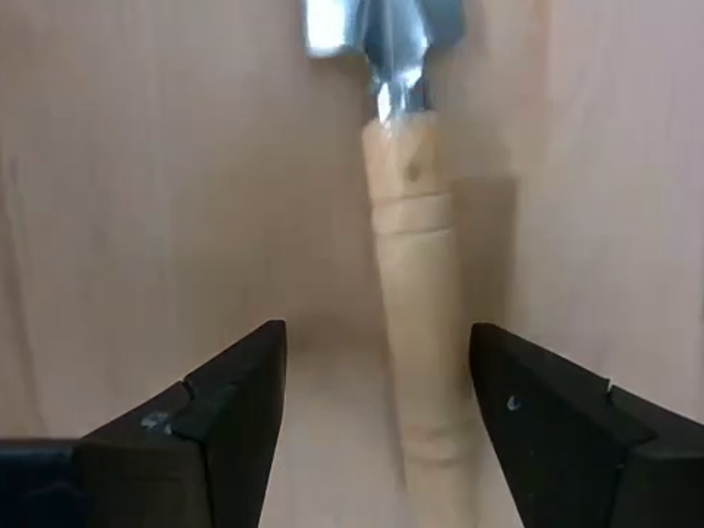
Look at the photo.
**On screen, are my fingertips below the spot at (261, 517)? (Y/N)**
N.

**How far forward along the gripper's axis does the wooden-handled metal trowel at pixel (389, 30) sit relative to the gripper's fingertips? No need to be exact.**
The wooden-handled metal trowel at pixel (389, 30): 2 centimeters.

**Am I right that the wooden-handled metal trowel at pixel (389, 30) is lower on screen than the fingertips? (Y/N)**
N.

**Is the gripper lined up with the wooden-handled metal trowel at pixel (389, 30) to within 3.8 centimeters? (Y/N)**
N

